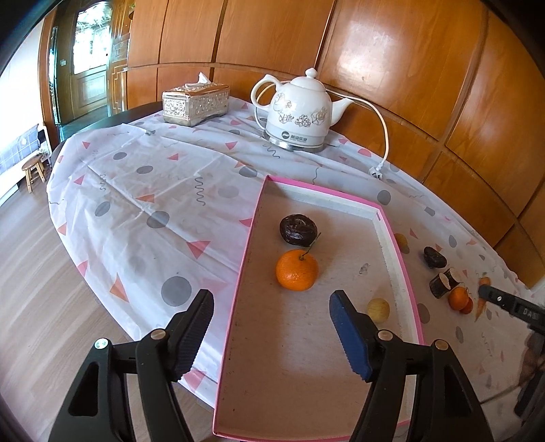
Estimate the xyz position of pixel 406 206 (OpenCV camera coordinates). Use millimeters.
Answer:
(280, -63, 365)

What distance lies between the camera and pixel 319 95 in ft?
1.21

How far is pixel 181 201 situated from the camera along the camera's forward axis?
0.26 meters

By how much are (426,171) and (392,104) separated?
201 mm

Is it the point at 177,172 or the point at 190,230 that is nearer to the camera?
the point at 190,230

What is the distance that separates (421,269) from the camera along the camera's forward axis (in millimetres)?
270

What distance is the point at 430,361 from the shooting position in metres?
0.05

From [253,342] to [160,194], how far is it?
9.15 inches

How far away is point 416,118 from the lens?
373 mm

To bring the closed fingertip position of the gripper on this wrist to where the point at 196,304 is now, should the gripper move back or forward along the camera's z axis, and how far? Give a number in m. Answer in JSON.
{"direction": "back", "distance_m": 0.035}

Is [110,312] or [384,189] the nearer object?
[110,312]

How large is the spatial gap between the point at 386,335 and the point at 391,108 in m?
0.56

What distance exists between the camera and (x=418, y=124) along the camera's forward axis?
0.38 metres

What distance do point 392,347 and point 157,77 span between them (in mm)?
1162

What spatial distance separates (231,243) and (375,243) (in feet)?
0.66

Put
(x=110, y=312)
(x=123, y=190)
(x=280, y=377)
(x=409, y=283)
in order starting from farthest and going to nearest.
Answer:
(x=123, y=190), (x=409, y=283), (x=110, y=312), (x=280, y=377)

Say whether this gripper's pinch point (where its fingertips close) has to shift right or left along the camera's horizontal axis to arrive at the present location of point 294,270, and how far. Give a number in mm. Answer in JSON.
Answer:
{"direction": "right", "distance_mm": 21}

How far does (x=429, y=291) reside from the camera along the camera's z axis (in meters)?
0.24

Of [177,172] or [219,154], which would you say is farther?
[219,154]

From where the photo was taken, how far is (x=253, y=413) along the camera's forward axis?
11.9cm

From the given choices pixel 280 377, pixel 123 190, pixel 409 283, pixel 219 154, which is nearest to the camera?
pixel 280 377

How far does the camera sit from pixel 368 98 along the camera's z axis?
16.32 inches

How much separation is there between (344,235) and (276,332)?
0.541 ft

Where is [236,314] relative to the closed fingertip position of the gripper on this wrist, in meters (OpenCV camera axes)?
(-0.030, 0.034, 0.045)

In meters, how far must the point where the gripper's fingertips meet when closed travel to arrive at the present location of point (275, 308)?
0.07

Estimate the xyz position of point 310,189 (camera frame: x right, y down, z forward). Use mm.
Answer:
(58, -69, 295)

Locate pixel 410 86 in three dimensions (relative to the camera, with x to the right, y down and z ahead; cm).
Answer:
(34.8, -37.6, 32.9)
